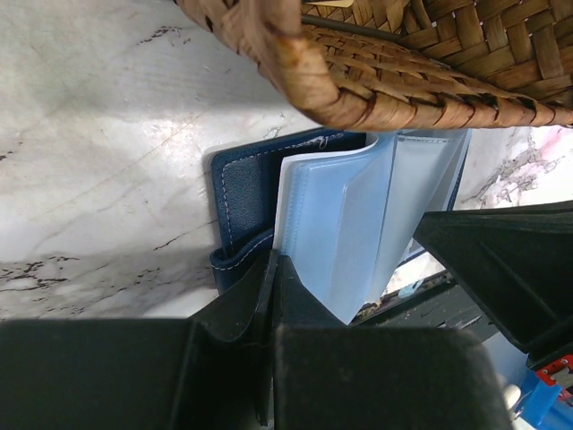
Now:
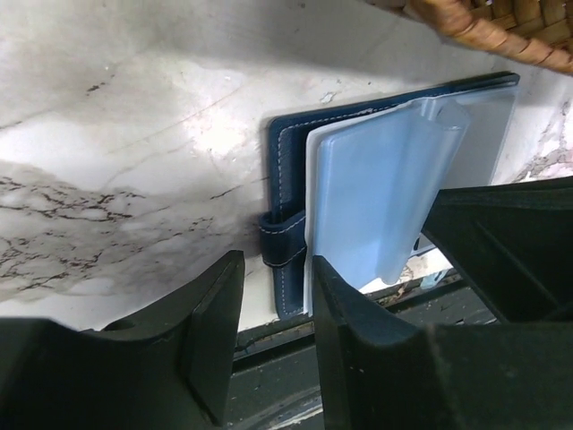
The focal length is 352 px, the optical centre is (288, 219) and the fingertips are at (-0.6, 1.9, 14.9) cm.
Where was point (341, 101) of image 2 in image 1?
[288, 135]
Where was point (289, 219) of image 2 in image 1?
[242, 250]
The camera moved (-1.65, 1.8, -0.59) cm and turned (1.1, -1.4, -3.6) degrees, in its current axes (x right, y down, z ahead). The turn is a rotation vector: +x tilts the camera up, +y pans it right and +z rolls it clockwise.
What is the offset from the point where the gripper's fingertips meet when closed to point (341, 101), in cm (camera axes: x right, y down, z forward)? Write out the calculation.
In image 1: (288, 135)
Lens distortion: small
Without the rotation = (288, 135) rotated by (-1.1, 1.4, 3.6) degrees = (302, 143)
Disparity in y = 143 - 101 = 42 px
Pixels from centre = 143 - 219 = -76 px
Depth = (focal length · move down - pixels from centre · move ahead) / disparity = (352 · 1.8 - (-76) · (-0.59)) / 42 = (633.6 - 44.84) / 42 = 588.76 / 42 = 14.0 cm
Right of the camera = (x - centre x) · depth / focal length = (341 - 288) · 14.0 / 352 = 2.1 cm
Down from the camera = (y - centre y) · depth / focal length = (101 - 219) · 14.0 / 352 = -4.7 cm
Offset = (right, down, depth) - fingertips = (2.1, -4.7, 14.0) - (-0.6, 1.9, 14.9) = (2.7, -6.6, -0.9) cm
Between the fingers? no
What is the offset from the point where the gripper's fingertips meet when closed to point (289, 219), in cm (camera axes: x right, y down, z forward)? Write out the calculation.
In image 1: (242, 250)
Lens distortion: small
Without the rotation = (242, 250) rotated by (-1.1, 1.4, 3.6) degrees = (249, 254)
Disparity in x = 249 - 289 = -40 px
Pixels from centre = 249 - 288 = -39 px
Depth = (focal length · move right - pixels from centre · move ahead) / disparity = (352 · (-1.65) - (-39) · (-0.59)) / (-40) = (-580.8 - 23.01) / (-40) = -603.81 / (-40) = 15.1 cm
Right of the camera = (x - centre x) · depth / focal length = (289 - 288) · 15.1 / 352 = 0.0 cm
Down from the camera = (y - centre y) · depth / focal length = (219 - 219) · 15.1 / 352 = 0.0 cm
Offset = (right, down, depth) - fingertips = (0.0, 0.0, 15.1) - (-0.6, 1.9, 14.9) = (0.6, -1.9, 0.2) cm
Between the fingers? no
